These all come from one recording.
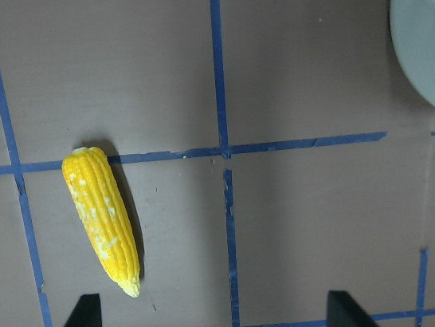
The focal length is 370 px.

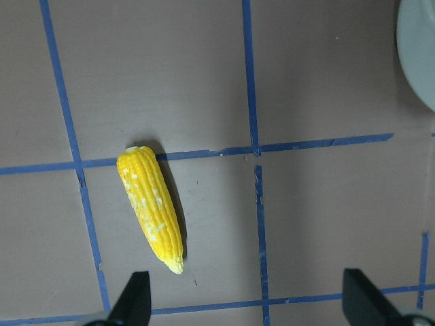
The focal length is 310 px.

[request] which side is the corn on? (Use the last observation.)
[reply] Left
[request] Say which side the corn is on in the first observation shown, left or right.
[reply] Left
